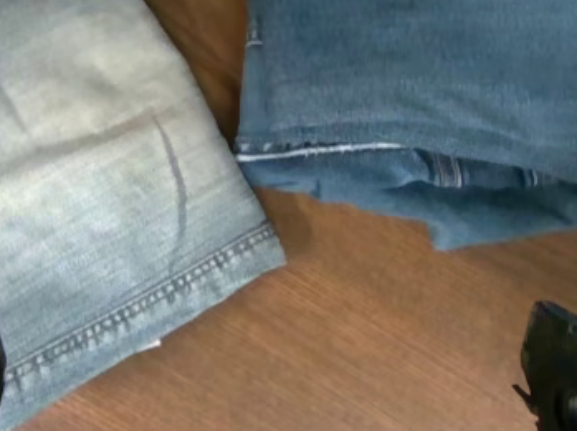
In the left-right direction, the jeans @ <58, 207> is displaced from the claw by 0.10 m left.
The depth of the jeans @ <58, 207> is 0.25 m.
The range from the camera to the blue cloth @ <437, 109> is 0.24 m.
The lateral move that lines the hand up with the blue cloth @ <437, 109> is 0.08 m right.
